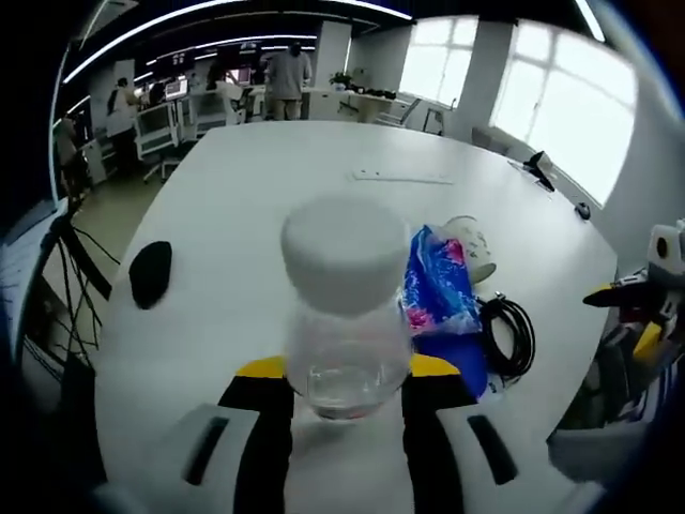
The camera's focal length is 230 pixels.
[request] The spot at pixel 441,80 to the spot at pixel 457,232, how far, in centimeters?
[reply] 398.5
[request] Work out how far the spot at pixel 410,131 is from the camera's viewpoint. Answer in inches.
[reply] 38.9
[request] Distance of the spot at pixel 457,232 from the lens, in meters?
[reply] 0.282
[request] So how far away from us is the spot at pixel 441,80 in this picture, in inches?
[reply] 104.6
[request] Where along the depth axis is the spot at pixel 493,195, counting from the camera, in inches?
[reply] 22.7
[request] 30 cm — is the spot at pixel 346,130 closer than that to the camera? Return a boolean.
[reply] false
